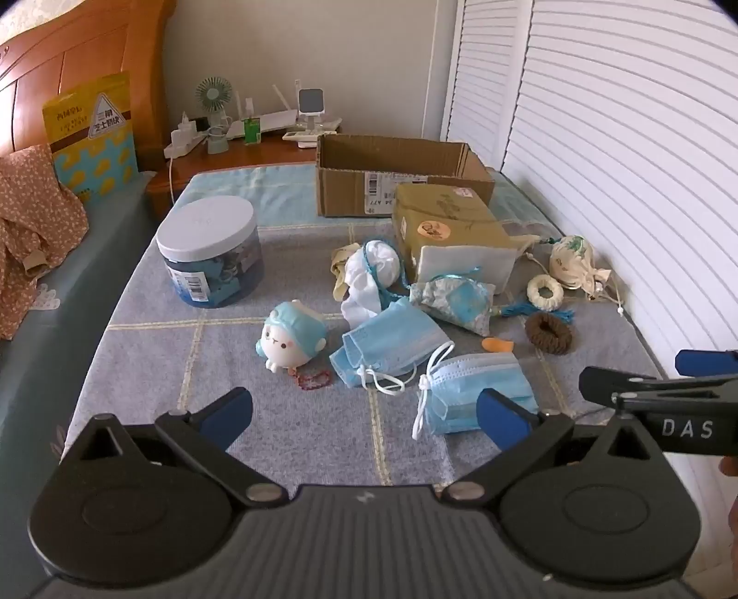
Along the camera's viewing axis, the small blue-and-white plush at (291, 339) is 9.3 inches out.
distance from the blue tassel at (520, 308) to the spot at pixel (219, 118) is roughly 32.8 inches
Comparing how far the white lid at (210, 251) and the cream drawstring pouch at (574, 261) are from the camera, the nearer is the white lid.
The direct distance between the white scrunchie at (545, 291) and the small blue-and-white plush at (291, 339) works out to 10.5 inches.
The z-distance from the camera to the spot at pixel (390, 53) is 33.0 inches.
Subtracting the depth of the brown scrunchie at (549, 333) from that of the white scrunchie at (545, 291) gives 1.8 inches.
